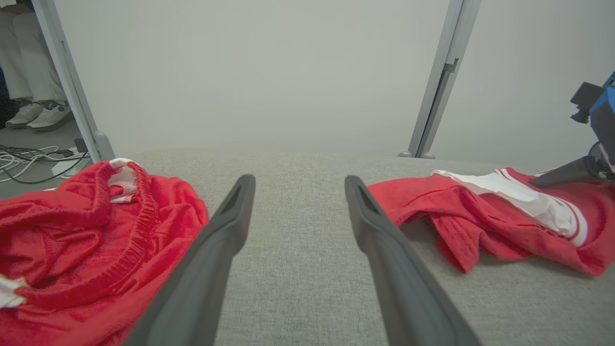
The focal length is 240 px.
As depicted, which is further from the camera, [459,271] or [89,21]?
[89,21]

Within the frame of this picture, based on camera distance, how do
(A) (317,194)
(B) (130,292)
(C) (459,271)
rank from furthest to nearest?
(A) (317,194) > (C) (459,271) > (B) (130,292)

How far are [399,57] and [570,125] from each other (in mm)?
526

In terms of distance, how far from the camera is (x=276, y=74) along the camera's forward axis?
2.000 ft

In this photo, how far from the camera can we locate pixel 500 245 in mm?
196

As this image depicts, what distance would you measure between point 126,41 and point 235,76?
0.949ft

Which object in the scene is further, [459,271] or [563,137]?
[563,137]

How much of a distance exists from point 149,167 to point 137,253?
7.95 inches

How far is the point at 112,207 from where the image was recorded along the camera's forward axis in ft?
0.769

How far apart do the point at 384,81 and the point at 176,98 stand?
567mm

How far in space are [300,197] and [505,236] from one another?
0.198m

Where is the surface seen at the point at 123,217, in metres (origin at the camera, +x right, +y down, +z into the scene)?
(-0.178, 0.049, 0.227)

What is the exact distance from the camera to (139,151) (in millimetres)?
758

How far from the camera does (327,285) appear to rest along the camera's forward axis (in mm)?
184

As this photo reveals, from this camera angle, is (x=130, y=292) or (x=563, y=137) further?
(x=563, y=137)

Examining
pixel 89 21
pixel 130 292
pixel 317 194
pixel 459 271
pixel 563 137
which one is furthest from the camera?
pixel 563 137

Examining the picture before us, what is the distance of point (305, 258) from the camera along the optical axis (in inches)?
8.07

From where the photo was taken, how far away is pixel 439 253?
0.211m

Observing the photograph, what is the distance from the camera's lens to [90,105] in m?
0.684

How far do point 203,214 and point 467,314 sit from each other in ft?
0.781

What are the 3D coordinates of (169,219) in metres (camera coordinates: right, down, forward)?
(-0.122, 0.046, 0.210)

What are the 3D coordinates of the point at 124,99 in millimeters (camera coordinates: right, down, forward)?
(-526, -200, 669)

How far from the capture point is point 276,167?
34.5 centimetres
